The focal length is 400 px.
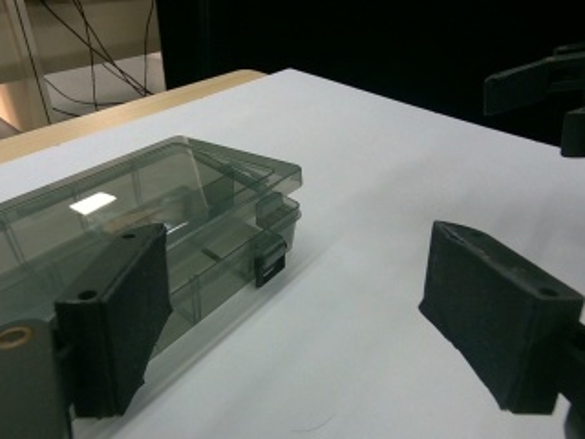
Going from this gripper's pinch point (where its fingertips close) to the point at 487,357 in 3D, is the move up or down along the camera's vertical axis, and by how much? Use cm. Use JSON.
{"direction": "down", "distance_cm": 2.0}

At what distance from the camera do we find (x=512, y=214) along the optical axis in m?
0.38

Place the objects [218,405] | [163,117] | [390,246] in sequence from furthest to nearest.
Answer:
[163,117]
[390,246]
[218,405]

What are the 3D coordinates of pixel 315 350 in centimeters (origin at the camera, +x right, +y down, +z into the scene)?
(1.3, 7.7, 23.4)

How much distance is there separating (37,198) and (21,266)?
0.05 metres

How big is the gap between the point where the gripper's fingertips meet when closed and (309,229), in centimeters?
21.2

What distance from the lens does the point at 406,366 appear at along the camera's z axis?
0.23m

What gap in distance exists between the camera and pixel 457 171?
1.426ft

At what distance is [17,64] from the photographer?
1.37m

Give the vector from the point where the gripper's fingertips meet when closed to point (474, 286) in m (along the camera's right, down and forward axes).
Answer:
(0.036, 0.006, -0.029)

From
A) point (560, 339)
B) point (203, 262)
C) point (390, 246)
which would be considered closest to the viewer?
point (560, 339)

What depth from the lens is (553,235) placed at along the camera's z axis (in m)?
0.36

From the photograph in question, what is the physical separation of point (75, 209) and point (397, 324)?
0.774 feet

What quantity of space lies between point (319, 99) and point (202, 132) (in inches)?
7.83

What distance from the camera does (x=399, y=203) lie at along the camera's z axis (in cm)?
37.0

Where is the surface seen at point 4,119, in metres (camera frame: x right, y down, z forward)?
(-1.382, -0.479, 1.805)

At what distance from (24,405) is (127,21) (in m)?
1.81

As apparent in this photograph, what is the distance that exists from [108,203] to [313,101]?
35.0 centimetres

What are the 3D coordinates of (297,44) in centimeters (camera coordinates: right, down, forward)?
(1.2, -52.1, 118.3)

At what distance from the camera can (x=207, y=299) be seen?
231 mm

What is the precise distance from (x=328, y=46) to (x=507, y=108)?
938 millimetres

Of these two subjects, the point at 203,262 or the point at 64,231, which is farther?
the point at 64,231

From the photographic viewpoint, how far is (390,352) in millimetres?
238

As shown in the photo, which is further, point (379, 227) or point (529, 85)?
point (379, 227)

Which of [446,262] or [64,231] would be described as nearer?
[446,262]

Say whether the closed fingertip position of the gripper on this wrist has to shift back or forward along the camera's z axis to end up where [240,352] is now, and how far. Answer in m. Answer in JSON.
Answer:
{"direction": "forward", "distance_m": 0.113}

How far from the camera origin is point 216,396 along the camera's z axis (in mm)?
205
